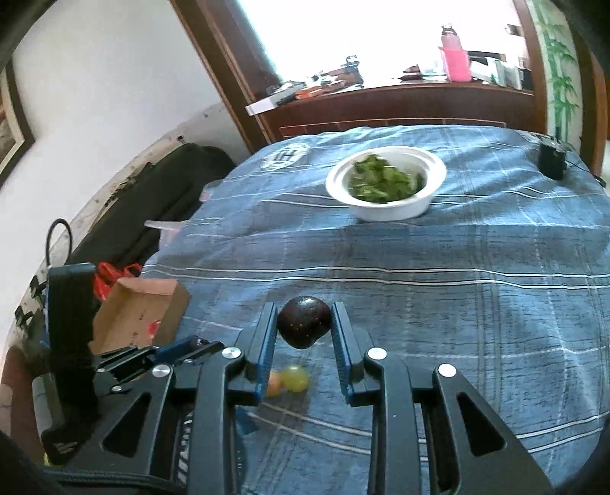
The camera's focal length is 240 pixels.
(1) If the camera panned right, would the blue plaid cloth at (494, 284)'s distance from the centre of the view grow?
Solution: No.
(2) Should a planner that only sees the right half of the picture be able to grasp the blue plaid cloth at (494, 284)?
Solution: Yes.
